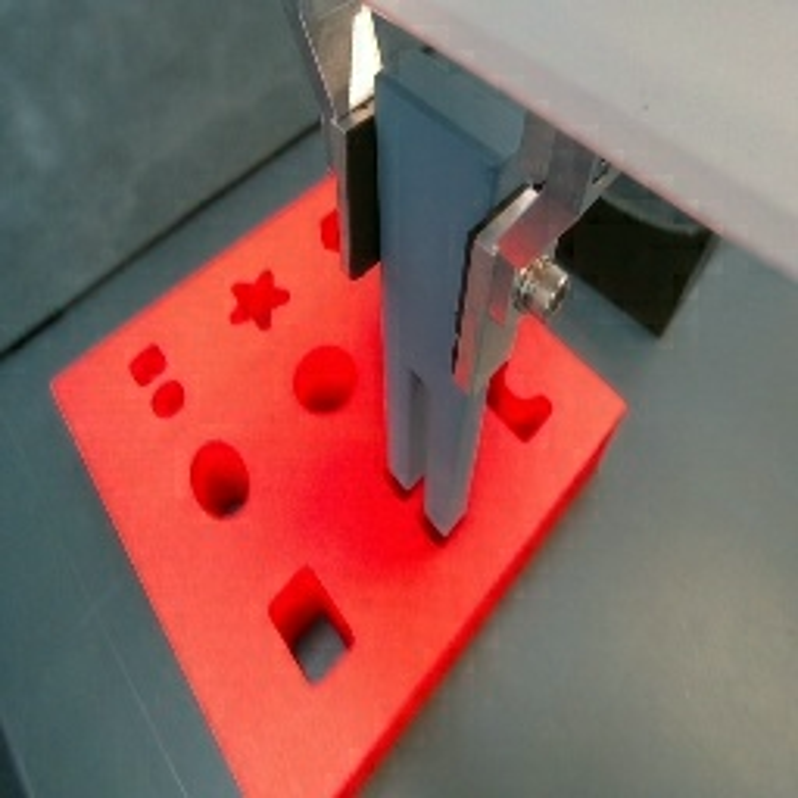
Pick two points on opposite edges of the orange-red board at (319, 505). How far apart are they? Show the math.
Real span ≈ 24.0 cm
Endpoints: (103, 343), (475, 622)
Span in pixels = √((475 - 103)² + (622 - 343)²) = 465 px
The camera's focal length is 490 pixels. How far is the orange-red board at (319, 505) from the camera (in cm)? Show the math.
Depth = focal length × real span / span in pixels = 490 × 24.0 / 465 = 25.3 cm
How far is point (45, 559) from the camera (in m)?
0.282
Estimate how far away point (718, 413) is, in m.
0.318
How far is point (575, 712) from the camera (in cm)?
24.3
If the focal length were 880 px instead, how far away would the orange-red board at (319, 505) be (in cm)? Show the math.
Depth = focal length × real span / span in pixels = 880 × 24.0 / 465 = 45.4 cm
